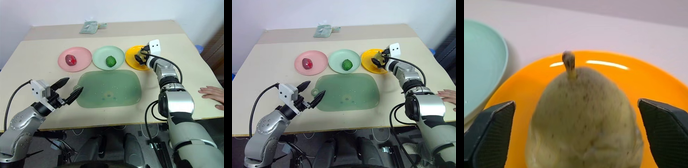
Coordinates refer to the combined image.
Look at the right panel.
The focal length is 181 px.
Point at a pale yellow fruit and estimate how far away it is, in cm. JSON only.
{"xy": [586, 132], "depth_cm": 8.5}
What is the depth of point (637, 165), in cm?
9.8
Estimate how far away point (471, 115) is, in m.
0.155
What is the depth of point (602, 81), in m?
0.093
